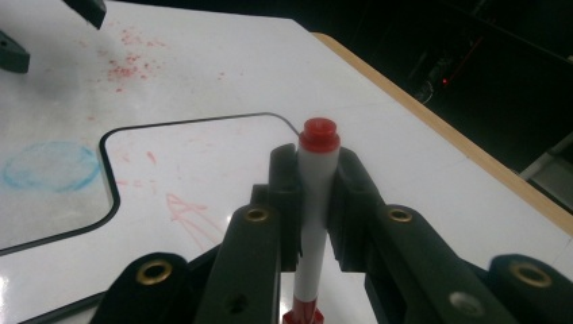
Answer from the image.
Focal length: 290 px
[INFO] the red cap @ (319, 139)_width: 1.0 centimeters.
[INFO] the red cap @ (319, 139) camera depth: 8.3 centimeters.
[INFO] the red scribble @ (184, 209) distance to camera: 18.1 centimeters.
